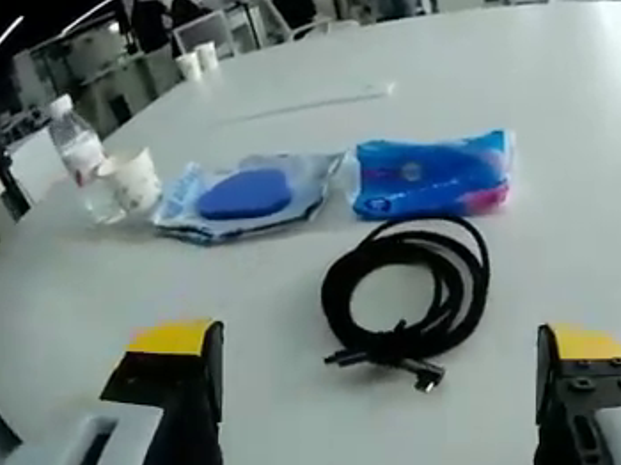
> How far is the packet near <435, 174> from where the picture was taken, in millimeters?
307 mm or so.
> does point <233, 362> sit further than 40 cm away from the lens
nope
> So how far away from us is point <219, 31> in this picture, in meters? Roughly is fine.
That's 2.59 m.
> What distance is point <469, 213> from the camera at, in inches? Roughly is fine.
Roughly 11 in.
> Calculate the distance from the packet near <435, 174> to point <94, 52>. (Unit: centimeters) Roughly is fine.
They're about 590 cm apart.
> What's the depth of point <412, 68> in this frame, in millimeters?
About 573 mm from the camera.
